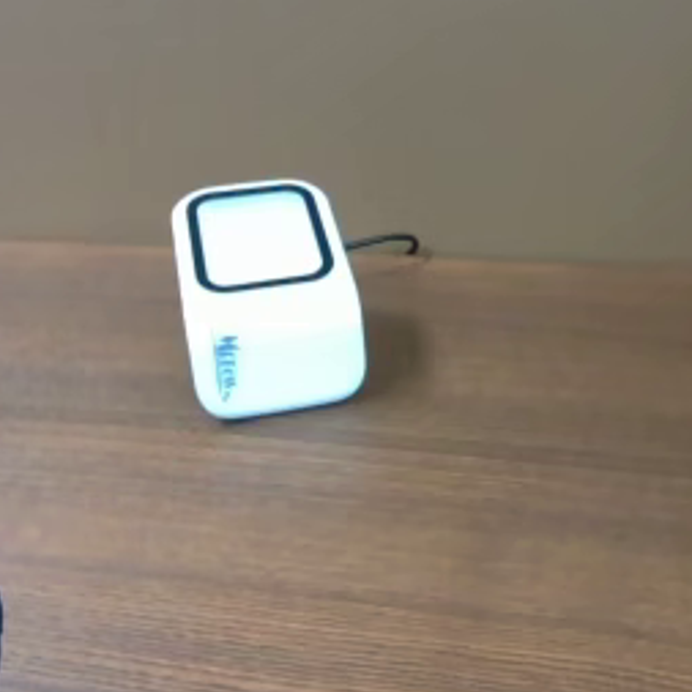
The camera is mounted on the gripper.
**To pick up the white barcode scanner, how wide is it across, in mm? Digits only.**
86

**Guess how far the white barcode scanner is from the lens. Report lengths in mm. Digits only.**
461

